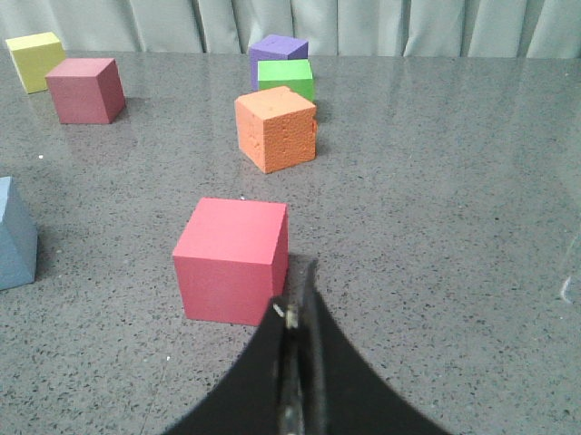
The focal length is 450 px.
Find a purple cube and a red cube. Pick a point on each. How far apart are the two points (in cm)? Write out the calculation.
Purple cube: pixel (275, 47), depth ≈ 57.9 cm
Red cube: pixel (231, 253), depth ≈ 27.0 cm
Gap in the image plane ≈ 23.5 cm
Depth gap = 57.9 - 27.0 = 30.9 cm
Total distance = sqrt(gap in the image plane^2 + depth gap^2) = sqrt(23.5^2 + 30.9^2) = 38.8 cm
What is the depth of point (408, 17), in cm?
69.1
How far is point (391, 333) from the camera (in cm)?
29.3
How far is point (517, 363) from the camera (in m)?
0.273
